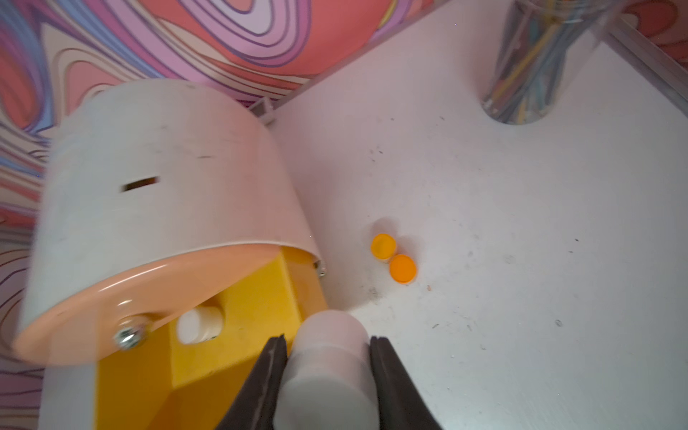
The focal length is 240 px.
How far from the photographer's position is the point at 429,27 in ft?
1.33

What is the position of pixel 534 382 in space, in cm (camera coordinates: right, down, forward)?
(21.0, 16.2, 24.8)

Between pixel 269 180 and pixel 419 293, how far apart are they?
0.22 meters

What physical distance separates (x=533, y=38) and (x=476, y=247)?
0.20 m

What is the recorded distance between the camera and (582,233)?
26.6 cm

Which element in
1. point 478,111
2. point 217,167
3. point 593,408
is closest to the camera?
point 217,167

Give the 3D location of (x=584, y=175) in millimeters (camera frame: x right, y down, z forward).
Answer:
(293, -42, 278)

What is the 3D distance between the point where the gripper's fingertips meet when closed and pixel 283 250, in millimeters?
118

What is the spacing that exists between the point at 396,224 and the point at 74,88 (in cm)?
55.0

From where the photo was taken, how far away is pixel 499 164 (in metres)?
0.31

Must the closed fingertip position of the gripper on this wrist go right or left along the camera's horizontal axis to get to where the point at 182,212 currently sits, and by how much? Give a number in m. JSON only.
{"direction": "left", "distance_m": 0.101}

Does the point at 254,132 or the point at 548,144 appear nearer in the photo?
the point at 254,132

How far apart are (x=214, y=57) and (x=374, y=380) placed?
19.47 inches

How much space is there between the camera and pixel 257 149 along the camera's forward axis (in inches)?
9.47

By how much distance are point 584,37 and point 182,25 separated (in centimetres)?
49.0

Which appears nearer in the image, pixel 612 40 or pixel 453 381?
pixel 453 381

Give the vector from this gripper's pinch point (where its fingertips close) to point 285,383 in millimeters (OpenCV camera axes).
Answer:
(-14, -5, -25)

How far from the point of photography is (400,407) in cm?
6.4

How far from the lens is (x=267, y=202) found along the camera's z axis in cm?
20.7

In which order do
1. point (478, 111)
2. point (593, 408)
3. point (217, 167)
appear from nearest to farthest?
point (217, 167), point (593, 408), point (478, 111)

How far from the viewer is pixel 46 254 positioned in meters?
0.17

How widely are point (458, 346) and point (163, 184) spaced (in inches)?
12.94

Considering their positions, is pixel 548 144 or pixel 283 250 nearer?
pixel 283 250

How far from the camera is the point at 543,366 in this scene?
0.25 m

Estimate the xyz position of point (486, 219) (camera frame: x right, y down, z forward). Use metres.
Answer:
(0.194, 0.006, 0.301)

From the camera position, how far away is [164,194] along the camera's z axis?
0.541 ft

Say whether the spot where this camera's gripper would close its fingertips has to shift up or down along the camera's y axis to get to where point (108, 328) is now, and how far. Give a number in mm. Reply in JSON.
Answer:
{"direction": "down", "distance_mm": 30}
